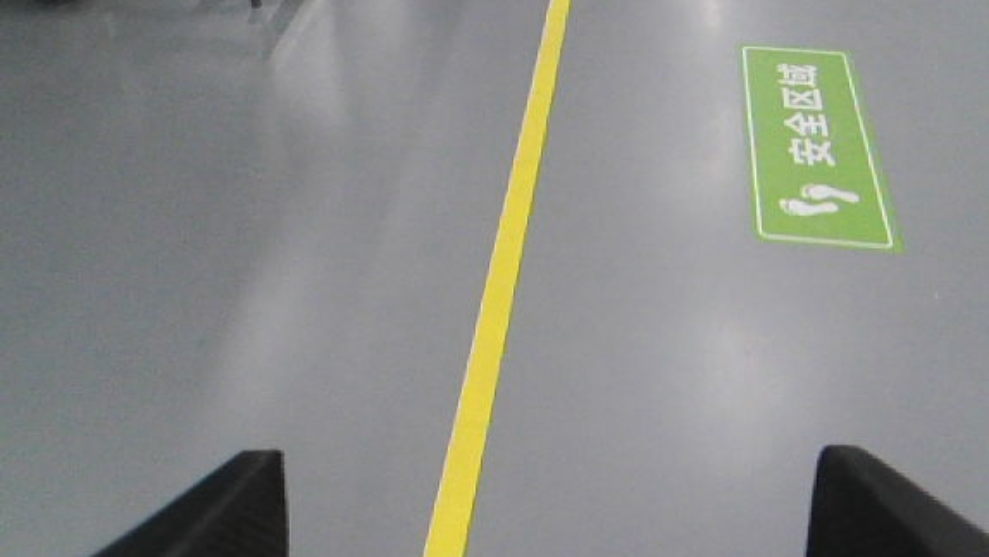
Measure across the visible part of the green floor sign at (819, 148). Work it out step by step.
Physical size ≈ 28.0 cm
Endpoints: (751, 154), (870, 145)
Size in pixels = √((870 − 751)² + (154 − 145)²) = 119 px
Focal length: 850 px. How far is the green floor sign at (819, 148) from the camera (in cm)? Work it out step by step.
Depth = focal length × physical size / size in pixels = 850 × 28.0 / 119 = 200.0 cm
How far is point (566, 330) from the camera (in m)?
1.520
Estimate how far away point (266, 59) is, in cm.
214.6
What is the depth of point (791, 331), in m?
1.535
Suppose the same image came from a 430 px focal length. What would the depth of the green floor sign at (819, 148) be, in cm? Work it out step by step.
Depth = focal length × physical size / size in pixels = 430 × 28.0 / 119 = 101.2 cm
